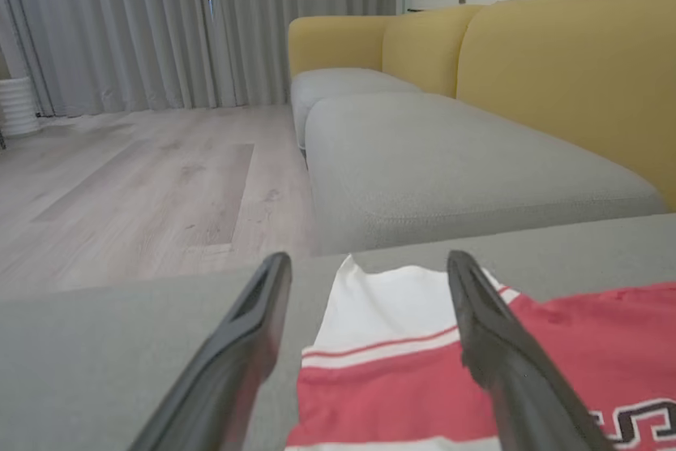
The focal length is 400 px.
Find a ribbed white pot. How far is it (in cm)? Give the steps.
Pixel: (14, 92)
Edges: (12, 78), (22, 134)
Size in pixels = √((22 - 12)² + (134 - 78)²) = 57 px
Real size ≈ 34.2 cm
Distance from the camera = focal length × real size / size in pixels = 400 × 34.2 / 57 = 240.0 cm
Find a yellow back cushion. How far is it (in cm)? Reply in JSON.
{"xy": [421, 33], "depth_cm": 186.5}
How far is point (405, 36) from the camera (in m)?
2.081
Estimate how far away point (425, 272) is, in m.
0.339
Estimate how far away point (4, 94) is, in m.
2.336
